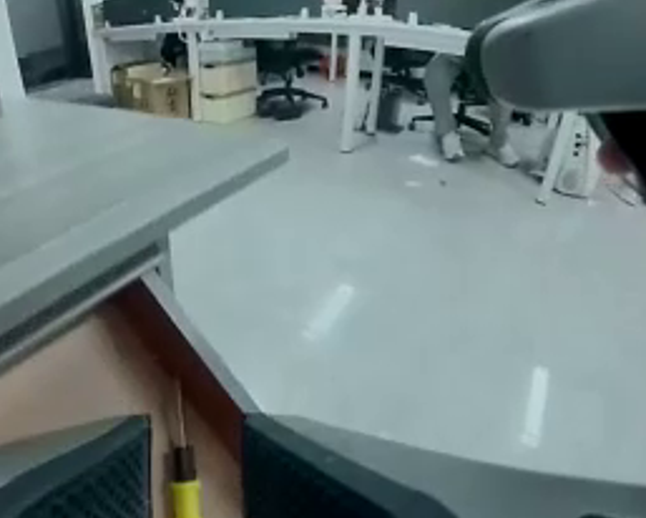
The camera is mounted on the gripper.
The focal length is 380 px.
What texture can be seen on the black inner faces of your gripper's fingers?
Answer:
A crisscross grid texture
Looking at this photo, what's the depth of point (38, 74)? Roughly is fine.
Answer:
2.2 m
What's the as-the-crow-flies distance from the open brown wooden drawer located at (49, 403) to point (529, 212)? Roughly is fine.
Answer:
2.2 m
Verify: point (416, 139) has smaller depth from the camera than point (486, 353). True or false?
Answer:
False
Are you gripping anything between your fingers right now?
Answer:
No, your fingers are open and the yellow-handled tool between them does not appear to be gripped.
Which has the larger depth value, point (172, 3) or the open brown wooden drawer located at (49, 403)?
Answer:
Point (172, 3)
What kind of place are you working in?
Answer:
You are in an office-like room with desks, rolling chairs and a shiny pale floor.
